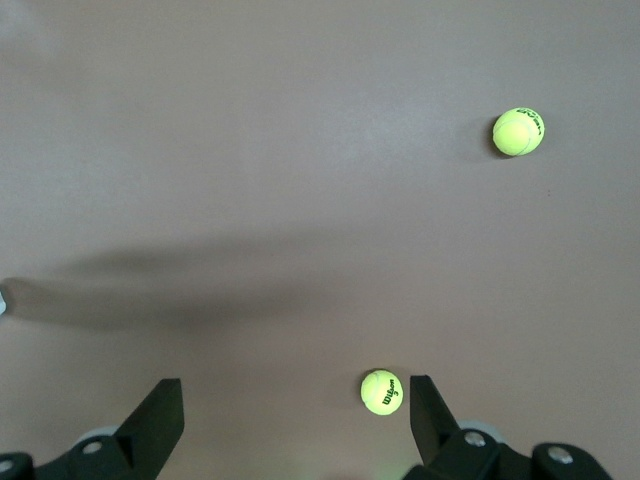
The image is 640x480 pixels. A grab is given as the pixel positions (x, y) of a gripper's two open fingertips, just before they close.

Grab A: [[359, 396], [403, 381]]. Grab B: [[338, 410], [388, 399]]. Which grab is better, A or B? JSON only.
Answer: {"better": "A", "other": "finger_hits_object"}

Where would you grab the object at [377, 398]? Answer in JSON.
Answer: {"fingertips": [[355, 393], [406, 384]]}

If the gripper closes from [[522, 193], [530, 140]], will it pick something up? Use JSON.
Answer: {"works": false, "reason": "finger_hits_object"}

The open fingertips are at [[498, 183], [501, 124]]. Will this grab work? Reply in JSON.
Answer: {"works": false, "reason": "finger_hits_object"}

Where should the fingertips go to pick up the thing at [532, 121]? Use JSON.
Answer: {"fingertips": [[511, 102], [518, 162]]}

